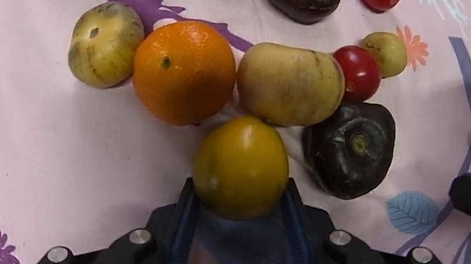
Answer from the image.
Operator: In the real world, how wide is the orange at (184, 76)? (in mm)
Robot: 43 mm
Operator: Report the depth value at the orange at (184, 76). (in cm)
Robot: 10.4 cm
